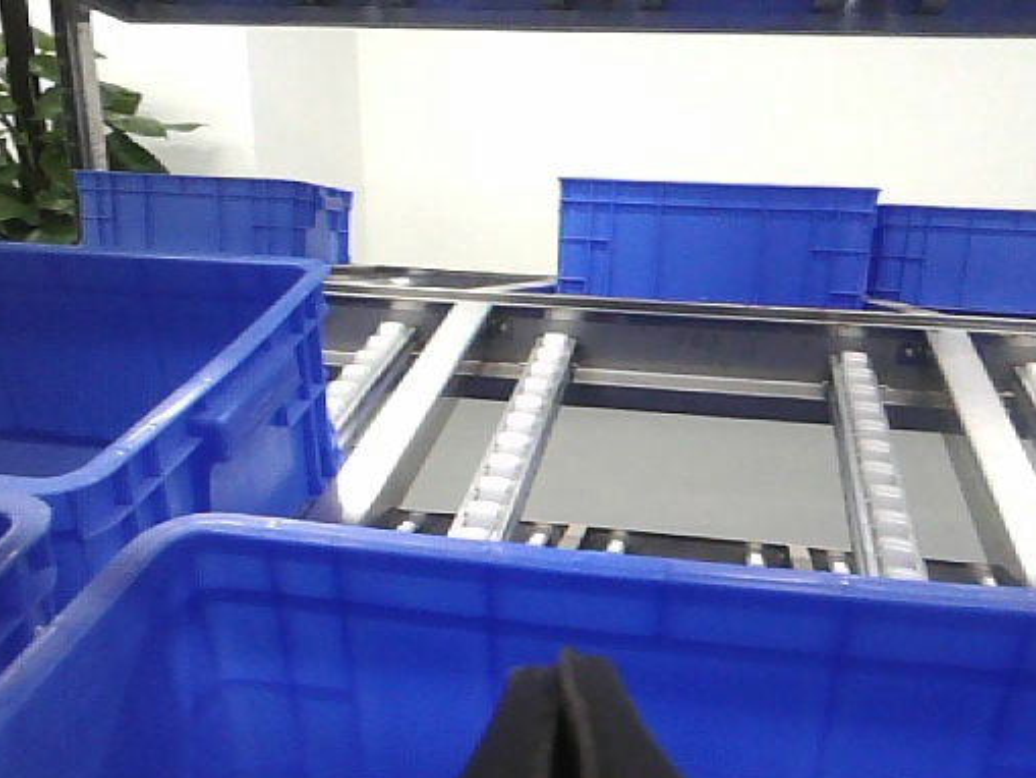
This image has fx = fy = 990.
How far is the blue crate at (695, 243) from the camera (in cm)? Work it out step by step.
Physical span: about 36.6 cm
Opposite edges: (561, 238), (870, 248)
Span in pixels = sqrt((870 - 561)^2 + (248 - 238)^2) = 309 px
Depth = focal length * physical span / span in pixels = 990 * 36.6 / 309 = 117.3 cm
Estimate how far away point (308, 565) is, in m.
0.398
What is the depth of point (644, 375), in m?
0.969
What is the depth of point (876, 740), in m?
0.392
